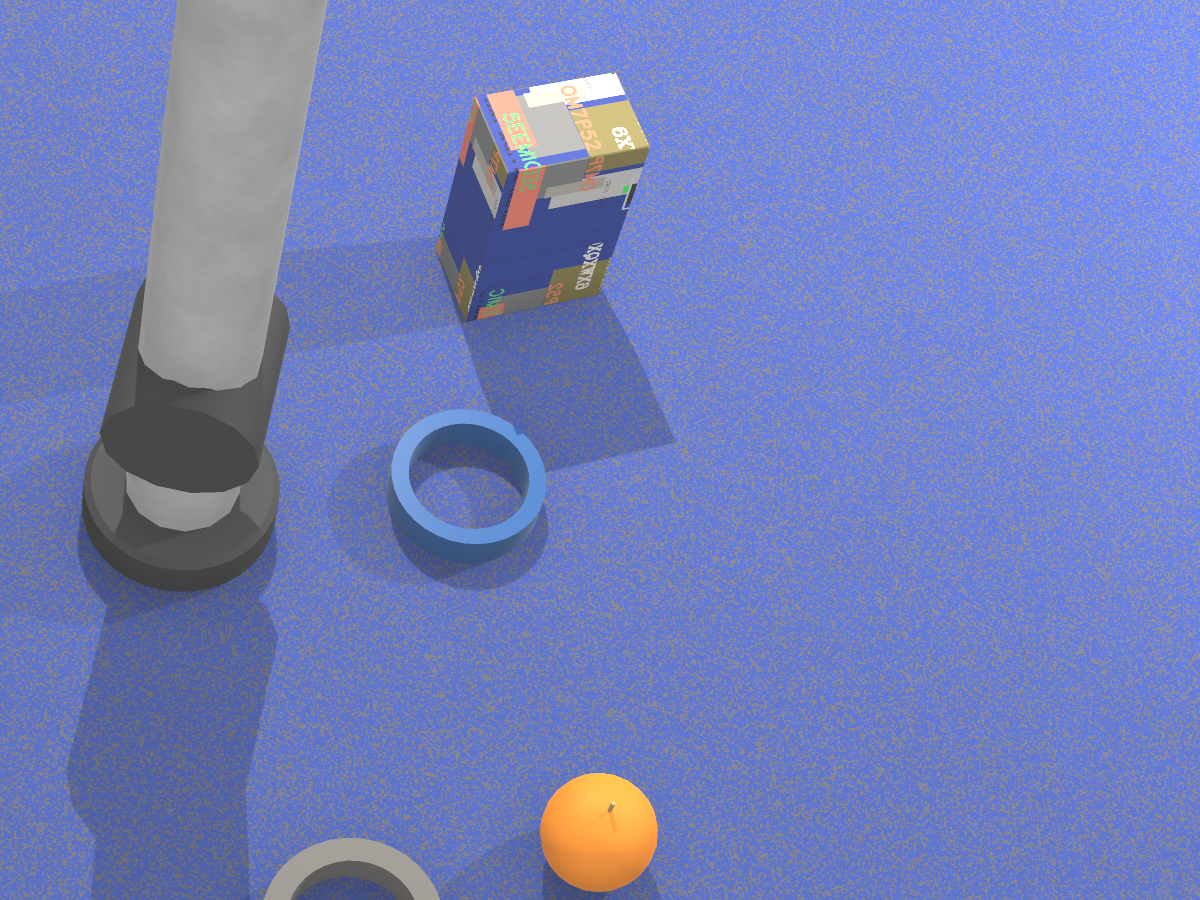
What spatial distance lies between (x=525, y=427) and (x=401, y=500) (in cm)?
11.5

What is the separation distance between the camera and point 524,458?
5.537 feet

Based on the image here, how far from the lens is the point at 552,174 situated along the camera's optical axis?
1646mm

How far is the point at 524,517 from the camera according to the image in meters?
1.665

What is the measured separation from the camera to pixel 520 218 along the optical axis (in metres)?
1.676

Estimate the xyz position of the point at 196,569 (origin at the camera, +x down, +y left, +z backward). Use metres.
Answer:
(0.071, 0.239, -1.593)

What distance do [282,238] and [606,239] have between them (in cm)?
38.6

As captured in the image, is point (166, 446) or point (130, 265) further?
point (130, 265)

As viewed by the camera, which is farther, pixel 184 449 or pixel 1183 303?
pixel 1183 303

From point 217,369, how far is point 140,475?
4.16 inches

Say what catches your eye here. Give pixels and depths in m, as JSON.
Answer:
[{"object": "box", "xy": [540, 194], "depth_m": 1.660}]

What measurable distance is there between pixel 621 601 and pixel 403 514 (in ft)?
0.480

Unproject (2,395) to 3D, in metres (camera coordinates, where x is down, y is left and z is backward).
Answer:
(-0.034, 0.369, -1.664)

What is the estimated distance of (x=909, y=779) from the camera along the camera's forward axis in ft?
5.417

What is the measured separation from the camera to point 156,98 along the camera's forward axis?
1.806 meters

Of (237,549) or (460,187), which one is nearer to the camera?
(237,549)

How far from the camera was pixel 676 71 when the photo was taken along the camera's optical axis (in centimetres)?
191.0

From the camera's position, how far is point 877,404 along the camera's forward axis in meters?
1.794
